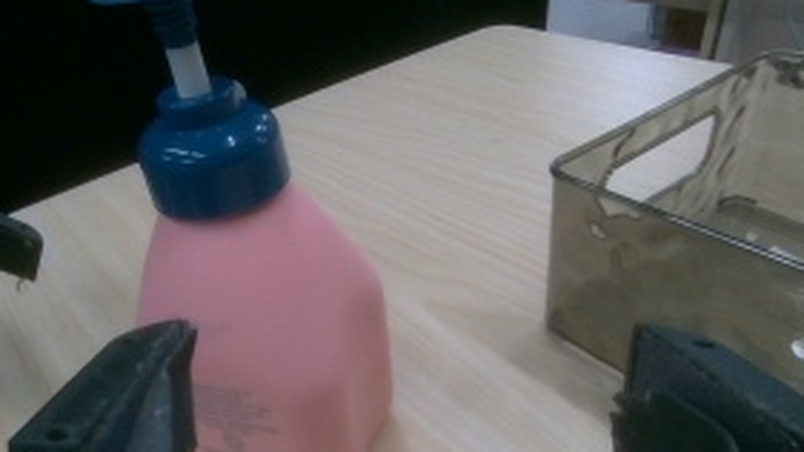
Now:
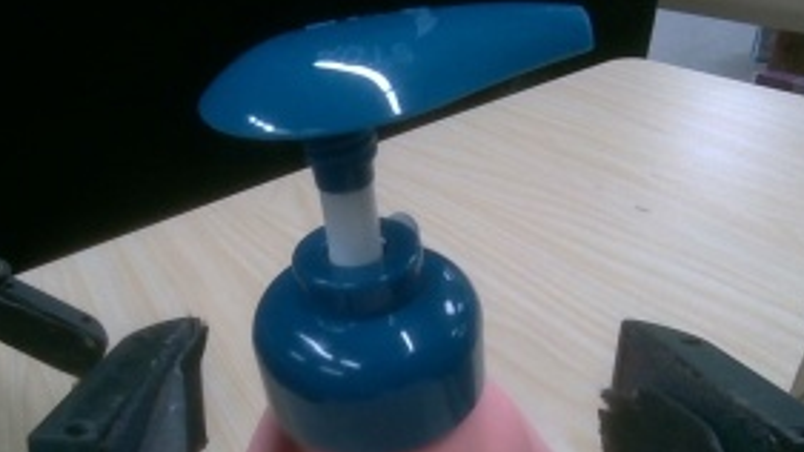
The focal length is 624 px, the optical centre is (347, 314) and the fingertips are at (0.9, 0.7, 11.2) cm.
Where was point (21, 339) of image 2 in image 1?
out of view
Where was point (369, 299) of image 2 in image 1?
[203, 114]
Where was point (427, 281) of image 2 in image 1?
[244, 110]
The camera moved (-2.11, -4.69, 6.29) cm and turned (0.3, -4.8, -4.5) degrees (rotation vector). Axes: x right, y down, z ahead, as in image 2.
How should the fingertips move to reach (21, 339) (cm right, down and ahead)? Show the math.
Match in image 1: out of view, so can't triangulate
Depth ≈ 21.3 cm
Right of the camera = (x - centre x) × depth / focal length = (21 - 347) × 21.3 / 624 = -11.1 cm
Down from the camera = (y - centre y) × depth / focal length = (339 - 314) × 21.3 / 624 = 0.9 cm
From the fingertips = (right, down, depth) - fingertips = (-11.1, 0.9, 21.3) - (0.9, 0.7, 11.2) = (-12.0, 0.2, 10.1) cm
Between the fingers? no
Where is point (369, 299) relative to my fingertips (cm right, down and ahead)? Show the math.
Match in image 1: (203, 114)
Lens distortion: small
Corrected for the turn = (203, 114) rotated by (-0.3, 4.8, 4.5) degrees = (273, 112)
Parallax in y = 112 - 299 = -187 px
Pixels from centre = 112 - 314 = -202 px
Depth = (focal length × move down - pixels from centre × move ahead) / parallax = (624 × (-4.69) - (-202) × 6.29) / (-187) = (-2926.56 - (-1270.58)) / (-187) = -1655.98 / (-187) = 8.9 cm
Right of the camera = (x - centre x) × depth / focal length = (369 - 347) × 8.9 / 624 = 0.3 cm
Down from the camera = (y - centre y) × depth / focal length = (299 - 314) × 8.9 / 624 = -0.2 cm
From the fingertips = (right, down, depth) - fingertips = (0.3, -0.2, 8.9) - (0.9, 0.7, 11.2) = (-0.6, -0.9, -2.3) cm
Between the fingers? maybe
